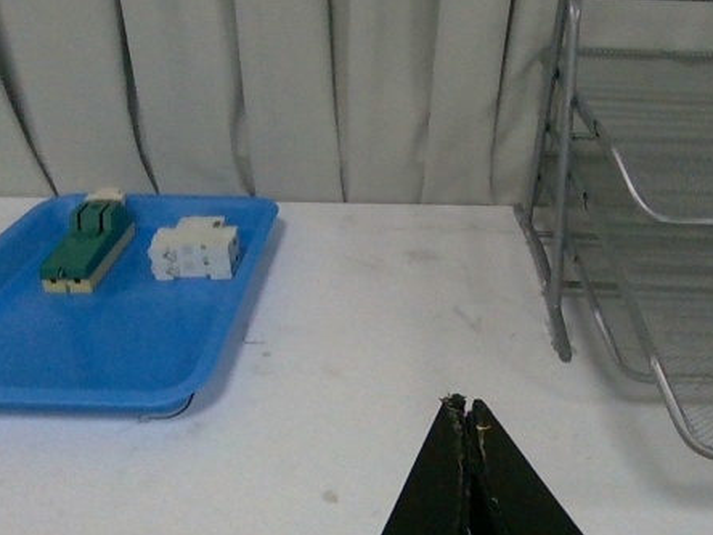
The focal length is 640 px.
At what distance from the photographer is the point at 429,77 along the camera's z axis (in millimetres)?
656

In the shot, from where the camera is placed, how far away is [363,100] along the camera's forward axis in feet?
2.207

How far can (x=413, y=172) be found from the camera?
72.9 centimetres

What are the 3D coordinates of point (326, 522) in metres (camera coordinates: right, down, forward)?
(-0.017, 0.152, 0.384)

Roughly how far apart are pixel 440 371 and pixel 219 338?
0.173 meters

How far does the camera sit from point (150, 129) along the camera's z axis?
2.330 feet

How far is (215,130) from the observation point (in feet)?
2.313

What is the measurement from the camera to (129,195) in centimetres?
71.7

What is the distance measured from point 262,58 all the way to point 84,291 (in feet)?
0.934

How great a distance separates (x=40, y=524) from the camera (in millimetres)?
390

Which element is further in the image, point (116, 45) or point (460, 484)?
point (116, 45)

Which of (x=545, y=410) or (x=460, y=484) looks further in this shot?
(x=545, y=410)

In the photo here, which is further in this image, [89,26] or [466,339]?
[89,26]

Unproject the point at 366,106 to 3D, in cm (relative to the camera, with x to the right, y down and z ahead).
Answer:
(1.2, -17.0, 67.7)

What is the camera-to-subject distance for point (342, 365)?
0.512 metres

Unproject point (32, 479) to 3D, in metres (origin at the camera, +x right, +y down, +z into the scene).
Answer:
(-0.206, 0.135, 0.420)

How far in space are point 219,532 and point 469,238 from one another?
1.352ft

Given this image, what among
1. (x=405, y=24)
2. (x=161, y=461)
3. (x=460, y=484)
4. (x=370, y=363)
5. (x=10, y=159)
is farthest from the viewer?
(x=10, y=159)

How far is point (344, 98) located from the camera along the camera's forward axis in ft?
2.233

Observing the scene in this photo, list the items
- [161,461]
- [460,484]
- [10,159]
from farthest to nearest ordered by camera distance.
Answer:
1. [10,159]
2. [161,461]
3. [460,484]

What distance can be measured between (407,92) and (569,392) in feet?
1.171

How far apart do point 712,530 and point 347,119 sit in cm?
50.9

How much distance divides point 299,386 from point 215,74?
0.353m
